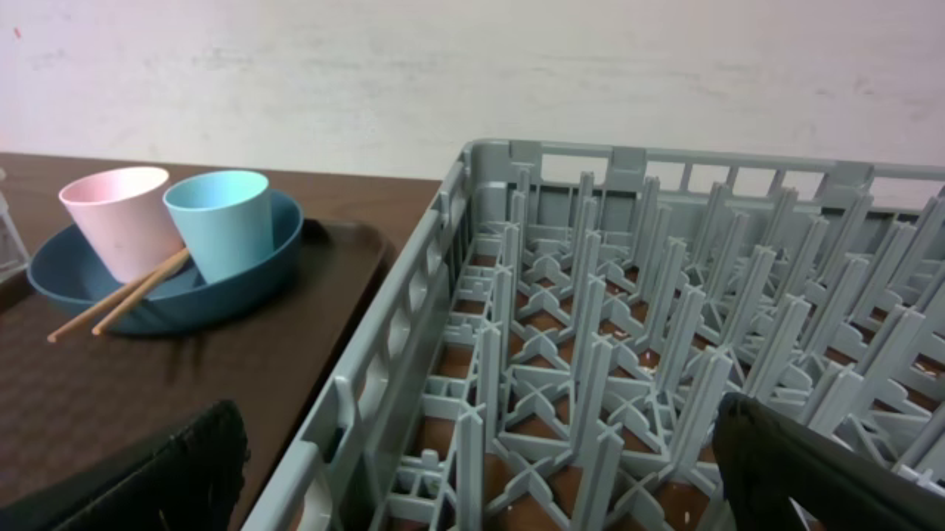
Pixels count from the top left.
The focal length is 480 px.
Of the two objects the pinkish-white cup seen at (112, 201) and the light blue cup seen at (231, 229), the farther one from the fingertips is the pinkish-white cup.
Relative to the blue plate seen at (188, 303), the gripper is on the right.
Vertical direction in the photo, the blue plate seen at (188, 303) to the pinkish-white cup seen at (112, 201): up.
